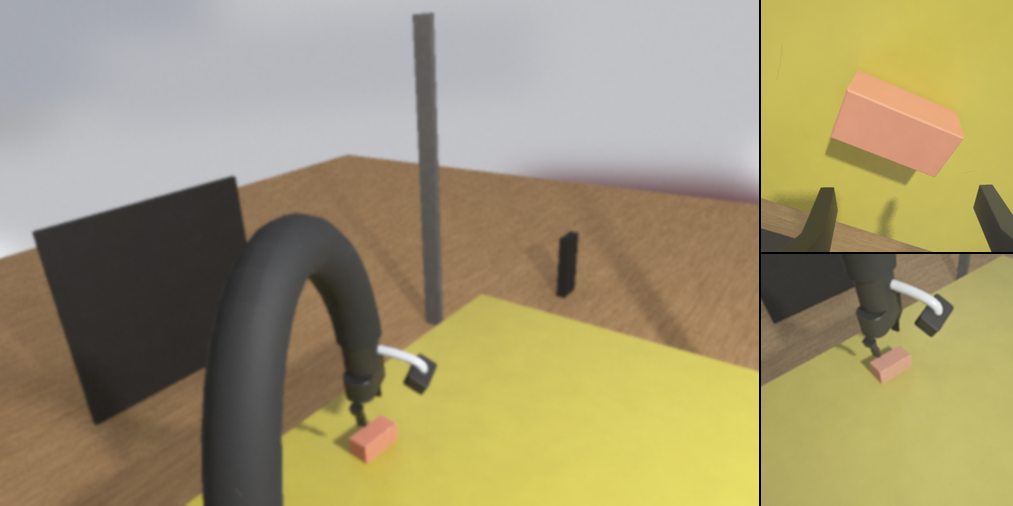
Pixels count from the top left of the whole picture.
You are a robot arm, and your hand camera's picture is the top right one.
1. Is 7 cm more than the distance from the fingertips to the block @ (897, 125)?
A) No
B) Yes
B)
